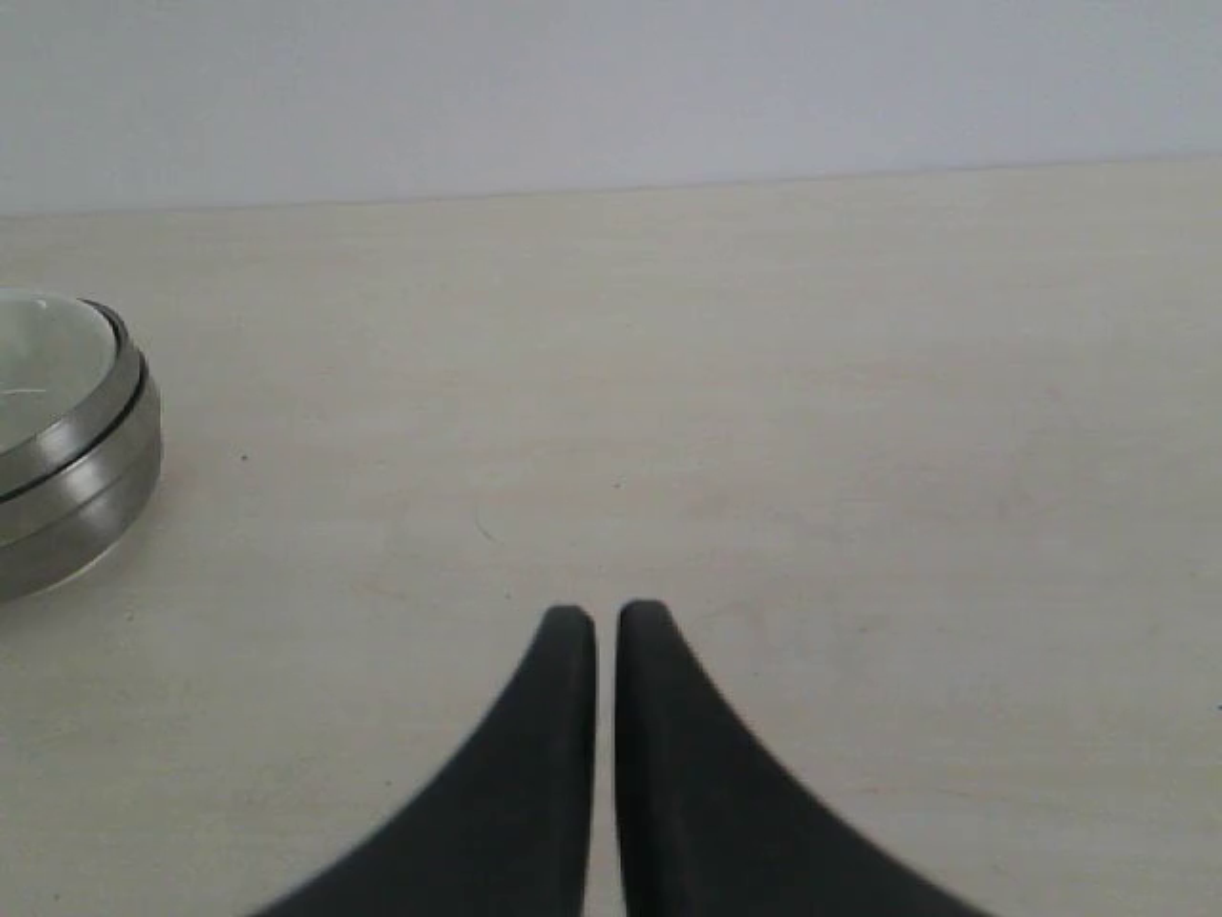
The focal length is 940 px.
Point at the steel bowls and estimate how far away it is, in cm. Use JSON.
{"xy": [77, 488], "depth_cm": 35.8}
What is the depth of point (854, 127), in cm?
62.2
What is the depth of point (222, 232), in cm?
66.7
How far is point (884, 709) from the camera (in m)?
0.307
